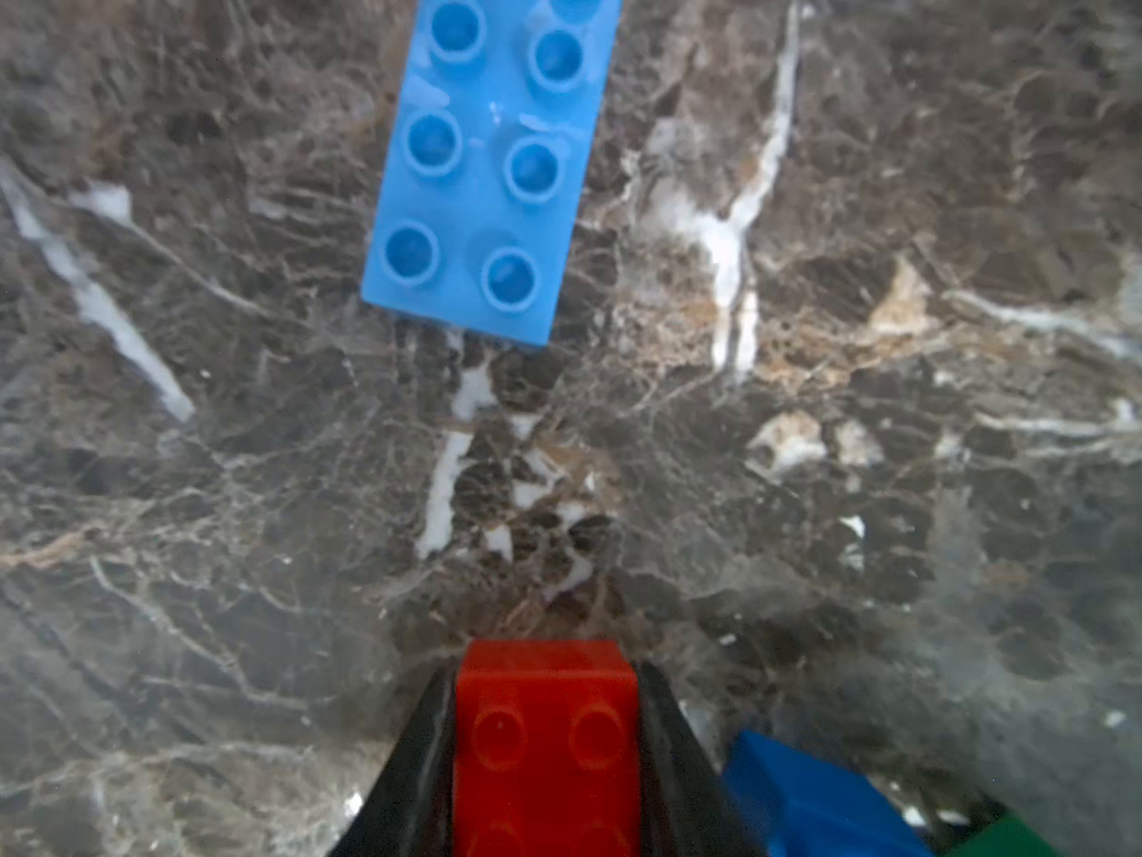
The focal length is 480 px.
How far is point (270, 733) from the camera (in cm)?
10.2
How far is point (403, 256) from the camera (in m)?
0.077
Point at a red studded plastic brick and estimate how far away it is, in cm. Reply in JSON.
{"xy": [549, 790], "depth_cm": 7.7}
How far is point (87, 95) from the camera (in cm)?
9.3
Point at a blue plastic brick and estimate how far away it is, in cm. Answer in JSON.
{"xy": [506, 69], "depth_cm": 7.6}
